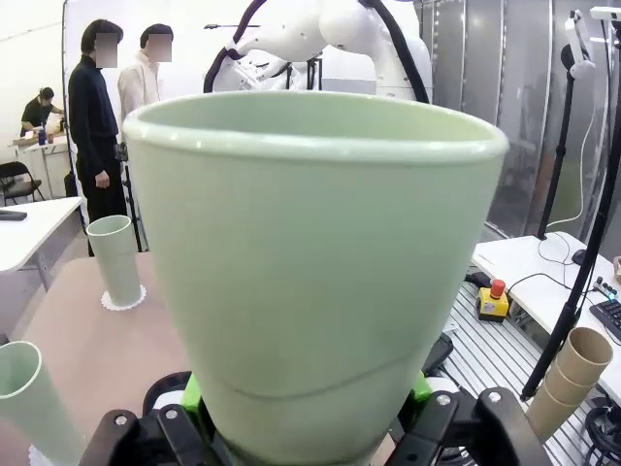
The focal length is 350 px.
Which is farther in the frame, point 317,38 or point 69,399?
point 317,38

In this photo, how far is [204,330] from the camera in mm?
70

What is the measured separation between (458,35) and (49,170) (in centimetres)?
415.7

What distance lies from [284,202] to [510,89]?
300.1 cm

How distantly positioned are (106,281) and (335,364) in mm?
664

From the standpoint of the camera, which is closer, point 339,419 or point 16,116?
point 339,419

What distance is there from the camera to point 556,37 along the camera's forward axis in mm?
1745

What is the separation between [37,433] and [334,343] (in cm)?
37.7

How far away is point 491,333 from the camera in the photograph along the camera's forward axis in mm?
745

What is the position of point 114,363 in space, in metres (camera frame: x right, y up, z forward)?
(-0.311, -0.202, 0.498)

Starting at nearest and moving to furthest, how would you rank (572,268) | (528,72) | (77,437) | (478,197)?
(478,197) → (77,437) → (572,268) → (528,72)

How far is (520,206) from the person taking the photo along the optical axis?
7.950 ft

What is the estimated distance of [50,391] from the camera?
28.0 centimetres

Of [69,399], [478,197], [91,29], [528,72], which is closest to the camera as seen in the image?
[478,197]

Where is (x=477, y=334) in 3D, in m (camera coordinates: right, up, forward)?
(0.413, -0.222, 0.747)

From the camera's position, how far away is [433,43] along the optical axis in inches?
114.92

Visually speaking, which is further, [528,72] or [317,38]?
[528,72]

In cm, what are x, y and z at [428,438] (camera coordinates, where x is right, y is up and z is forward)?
(3.4, -5.3, 8.1)

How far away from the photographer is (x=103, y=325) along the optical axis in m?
0.582

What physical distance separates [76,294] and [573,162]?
2.738 metres

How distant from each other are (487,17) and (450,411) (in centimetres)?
327.6

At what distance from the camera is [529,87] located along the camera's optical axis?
6.895 ft

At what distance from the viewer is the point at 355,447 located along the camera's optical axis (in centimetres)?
9.4
